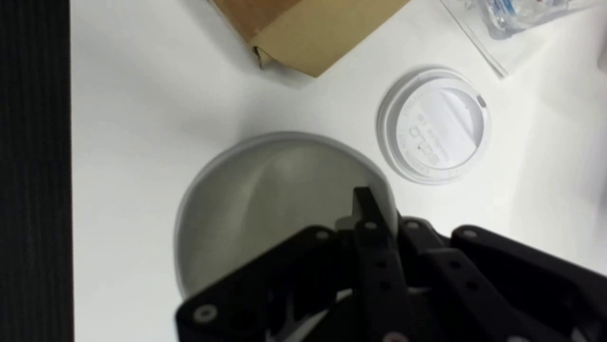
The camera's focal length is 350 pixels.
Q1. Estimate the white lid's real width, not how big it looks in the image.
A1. 8.3 centimeters

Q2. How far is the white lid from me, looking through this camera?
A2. 26.4 centimeters

